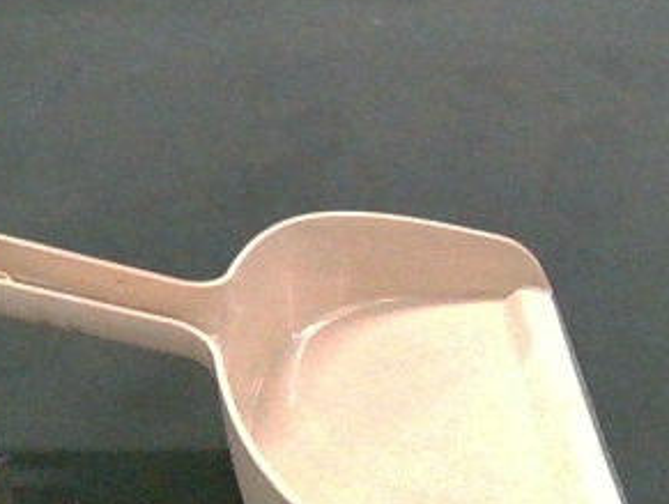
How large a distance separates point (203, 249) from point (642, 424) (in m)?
0.252

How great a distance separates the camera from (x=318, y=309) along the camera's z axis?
18.01 inches

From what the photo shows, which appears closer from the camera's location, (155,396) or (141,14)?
(155,396)

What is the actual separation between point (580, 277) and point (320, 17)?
0.483m

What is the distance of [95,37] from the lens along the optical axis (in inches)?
32.48

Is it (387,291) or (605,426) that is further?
(387,291)

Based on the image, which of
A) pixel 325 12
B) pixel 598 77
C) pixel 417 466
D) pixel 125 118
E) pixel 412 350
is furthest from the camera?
pixel 325 12

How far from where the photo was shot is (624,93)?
788mm

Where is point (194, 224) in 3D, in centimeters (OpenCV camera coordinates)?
(-8.4, -1.7, 55.2)

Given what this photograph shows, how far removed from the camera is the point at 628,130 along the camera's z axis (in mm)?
719

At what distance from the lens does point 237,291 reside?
38.6 cm

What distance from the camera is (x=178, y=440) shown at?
393 millimetres

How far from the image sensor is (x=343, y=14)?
3.033 feet

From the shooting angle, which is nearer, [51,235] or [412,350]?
[412,350]

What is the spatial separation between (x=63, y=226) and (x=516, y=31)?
54.2cm

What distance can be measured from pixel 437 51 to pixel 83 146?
35.8 centimetres

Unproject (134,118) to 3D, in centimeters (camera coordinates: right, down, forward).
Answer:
(-14.8, -9.9, 68.4)

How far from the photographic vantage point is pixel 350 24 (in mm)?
897

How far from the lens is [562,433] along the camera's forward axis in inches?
15.94

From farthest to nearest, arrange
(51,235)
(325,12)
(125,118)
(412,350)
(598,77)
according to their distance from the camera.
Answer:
(325,12) → (598,77) → (125,118) → (51,235) → (412,350)

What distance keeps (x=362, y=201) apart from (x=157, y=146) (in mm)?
155

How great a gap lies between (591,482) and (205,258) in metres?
0.241

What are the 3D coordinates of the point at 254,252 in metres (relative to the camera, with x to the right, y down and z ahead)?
(-0.035, 0.000, 0.400)
